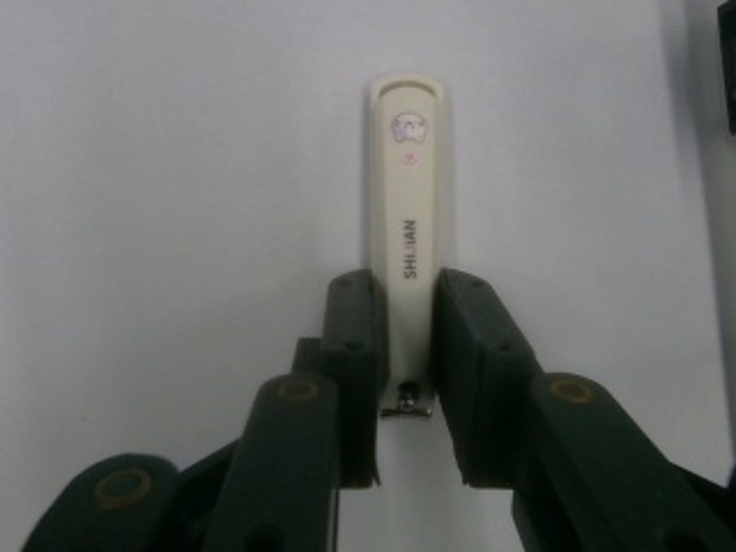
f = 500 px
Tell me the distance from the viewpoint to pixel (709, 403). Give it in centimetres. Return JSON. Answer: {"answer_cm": 11.3}
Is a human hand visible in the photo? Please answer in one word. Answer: No
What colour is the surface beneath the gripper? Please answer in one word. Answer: White
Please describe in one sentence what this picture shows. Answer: A dark robotic gripper is positioned with its two jaws on either side of a cream nail clipper decorated with a small cartoon animal face, which lies on a plain white surface.
